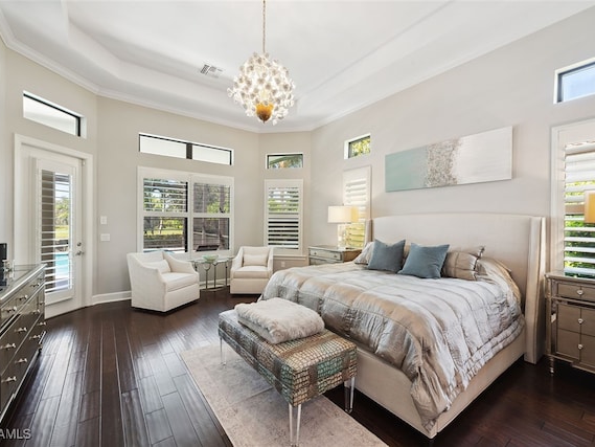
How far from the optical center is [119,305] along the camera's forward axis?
4.37 m

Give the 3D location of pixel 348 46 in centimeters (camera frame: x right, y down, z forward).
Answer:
(71, -248, 383)

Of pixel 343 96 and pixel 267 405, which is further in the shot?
pixel 343 96

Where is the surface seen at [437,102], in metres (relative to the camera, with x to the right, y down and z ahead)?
(1.95, -1.69, 3.83)

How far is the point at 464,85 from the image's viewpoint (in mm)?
3556

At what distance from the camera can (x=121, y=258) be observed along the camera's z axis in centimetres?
465

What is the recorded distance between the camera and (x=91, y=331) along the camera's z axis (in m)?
3.34

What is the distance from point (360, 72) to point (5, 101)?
15.1 ft

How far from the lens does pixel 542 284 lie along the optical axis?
2.80 meters

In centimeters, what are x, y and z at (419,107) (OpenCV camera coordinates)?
(179, -171, 403)

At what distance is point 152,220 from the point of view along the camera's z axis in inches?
196

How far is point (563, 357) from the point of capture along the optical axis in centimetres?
245

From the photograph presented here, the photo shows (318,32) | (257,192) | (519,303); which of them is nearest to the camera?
(519,303)

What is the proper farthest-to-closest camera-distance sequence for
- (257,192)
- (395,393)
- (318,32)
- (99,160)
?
(257,192)
(99,160)
(318,32)
(395,393)

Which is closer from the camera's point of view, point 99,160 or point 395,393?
point 395,393

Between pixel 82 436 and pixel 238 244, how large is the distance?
4384 millimetres

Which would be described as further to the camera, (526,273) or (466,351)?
(526,273)

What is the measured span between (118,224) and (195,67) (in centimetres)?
290

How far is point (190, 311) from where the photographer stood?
411cm

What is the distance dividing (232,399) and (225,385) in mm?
201

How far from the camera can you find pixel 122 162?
15.3 ft

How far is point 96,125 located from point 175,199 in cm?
168

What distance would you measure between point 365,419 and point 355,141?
449cm
